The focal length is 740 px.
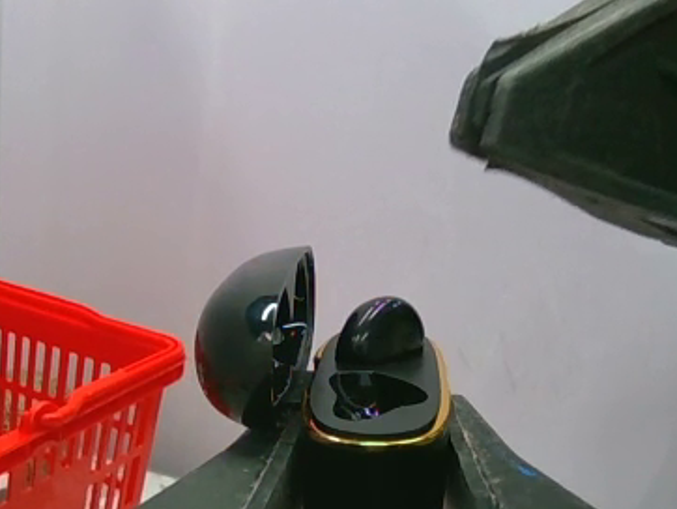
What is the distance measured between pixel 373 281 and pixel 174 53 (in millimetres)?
298

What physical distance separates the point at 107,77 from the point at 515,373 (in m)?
0.512

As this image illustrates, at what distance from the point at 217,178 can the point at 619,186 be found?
26.40 inches

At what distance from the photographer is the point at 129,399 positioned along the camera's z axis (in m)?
0.492

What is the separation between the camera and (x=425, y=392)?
126mm

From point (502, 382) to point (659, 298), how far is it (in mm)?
172

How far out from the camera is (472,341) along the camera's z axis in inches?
28.63

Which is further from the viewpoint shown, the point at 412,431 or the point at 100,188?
the point at 100,188

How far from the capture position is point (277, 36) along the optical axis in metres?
0.718

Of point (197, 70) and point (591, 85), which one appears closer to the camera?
point (591, 85)

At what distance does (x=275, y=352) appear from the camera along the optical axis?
111mm

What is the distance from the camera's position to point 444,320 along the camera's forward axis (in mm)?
730

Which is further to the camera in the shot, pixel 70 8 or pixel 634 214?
pixel 70 8

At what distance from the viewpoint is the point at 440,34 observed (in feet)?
2.217

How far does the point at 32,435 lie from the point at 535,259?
0.467 metres

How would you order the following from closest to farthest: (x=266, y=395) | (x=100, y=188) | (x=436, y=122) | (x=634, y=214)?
(x=266, y=395) < (x=634, y=214) < (x=436, y=122) < (x=100, y=188)

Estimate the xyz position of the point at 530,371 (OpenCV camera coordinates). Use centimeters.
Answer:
(19.2, 11.7, 71.7)

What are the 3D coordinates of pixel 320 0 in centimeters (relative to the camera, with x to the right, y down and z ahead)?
(-1.5, -23.3, 70.0)

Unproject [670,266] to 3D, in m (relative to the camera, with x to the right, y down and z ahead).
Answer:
(0.308, 0.011, 0.663)

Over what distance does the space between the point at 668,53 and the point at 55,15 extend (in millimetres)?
771

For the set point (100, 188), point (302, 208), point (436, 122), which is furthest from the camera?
point (100, 188)

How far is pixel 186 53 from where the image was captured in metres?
0.749

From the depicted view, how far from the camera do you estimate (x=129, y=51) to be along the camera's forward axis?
2.512ft
